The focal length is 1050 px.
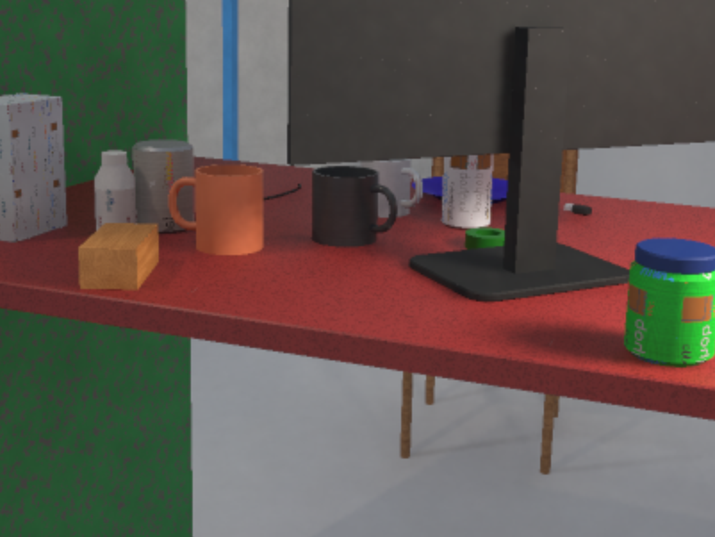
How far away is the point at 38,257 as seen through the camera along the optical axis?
1.23 meters

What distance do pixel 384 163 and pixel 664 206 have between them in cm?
45.9

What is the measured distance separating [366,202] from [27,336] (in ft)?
1.96

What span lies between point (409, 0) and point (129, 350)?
3.245ft

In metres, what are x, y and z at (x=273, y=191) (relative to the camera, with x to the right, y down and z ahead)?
(-0.128, -0.118, 1.623)

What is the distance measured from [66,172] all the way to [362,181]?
0.55 meters

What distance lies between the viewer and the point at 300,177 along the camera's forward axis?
1.74 metres

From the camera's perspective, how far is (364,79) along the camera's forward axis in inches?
41.49

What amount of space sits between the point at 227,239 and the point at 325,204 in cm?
13.0

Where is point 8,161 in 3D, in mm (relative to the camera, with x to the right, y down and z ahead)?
(-411, -127, 1268)

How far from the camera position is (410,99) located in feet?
3.55

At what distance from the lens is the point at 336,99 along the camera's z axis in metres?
1.05

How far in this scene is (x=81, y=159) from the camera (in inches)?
64.77

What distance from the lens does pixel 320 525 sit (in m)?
2.53

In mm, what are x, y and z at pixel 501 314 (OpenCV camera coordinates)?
(145, 47, 1055)

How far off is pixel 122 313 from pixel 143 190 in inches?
11.37

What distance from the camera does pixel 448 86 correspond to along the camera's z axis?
1.10 m

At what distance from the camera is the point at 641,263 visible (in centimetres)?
91.8
